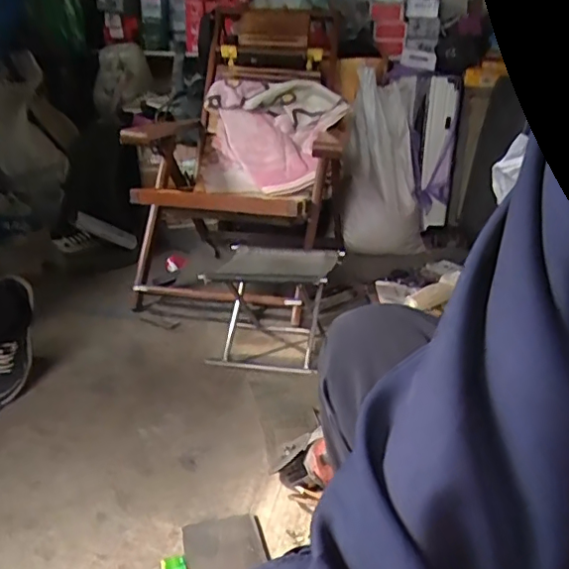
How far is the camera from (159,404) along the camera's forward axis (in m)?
1.194

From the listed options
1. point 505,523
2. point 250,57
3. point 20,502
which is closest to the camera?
point 505,523

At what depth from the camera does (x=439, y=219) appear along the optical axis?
1.824 metres

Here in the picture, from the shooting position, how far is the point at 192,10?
1.508 meters

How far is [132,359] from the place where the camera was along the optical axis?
1.405 meters

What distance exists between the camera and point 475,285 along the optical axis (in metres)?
0.327

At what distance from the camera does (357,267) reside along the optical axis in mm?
1821

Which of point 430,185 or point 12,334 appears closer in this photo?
point 12,334

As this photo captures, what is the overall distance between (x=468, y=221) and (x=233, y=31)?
0.916 metres

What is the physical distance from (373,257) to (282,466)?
1003 mm

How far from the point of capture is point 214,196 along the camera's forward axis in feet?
4.964

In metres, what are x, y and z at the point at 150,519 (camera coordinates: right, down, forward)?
(-0.211, 0.370, 0.905)

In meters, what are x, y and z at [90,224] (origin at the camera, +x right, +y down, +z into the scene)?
(-0.629, -0.195, 1.871)

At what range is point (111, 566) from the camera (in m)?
0.831

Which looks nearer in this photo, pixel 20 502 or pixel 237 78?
pixel 20 502

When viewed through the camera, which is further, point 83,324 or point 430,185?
point 430,185

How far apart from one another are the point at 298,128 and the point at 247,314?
0.499 metres

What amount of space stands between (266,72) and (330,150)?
29.7 cm

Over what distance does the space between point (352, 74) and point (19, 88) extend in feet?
2.568

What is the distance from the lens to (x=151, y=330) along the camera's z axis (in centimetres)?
152.9

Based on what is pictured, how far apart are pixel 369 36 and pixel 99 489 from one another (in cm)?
138.3

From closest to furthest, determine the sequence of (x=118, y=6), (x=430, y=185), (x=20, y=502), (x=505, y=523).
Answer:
(x=505, y=523) < (x=20, y=502) < (x=118, y=6) < (x=430, y=185)

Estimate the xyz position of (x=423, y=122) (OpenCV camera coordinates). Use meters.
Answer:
(0.395, -0.459, 1.632)
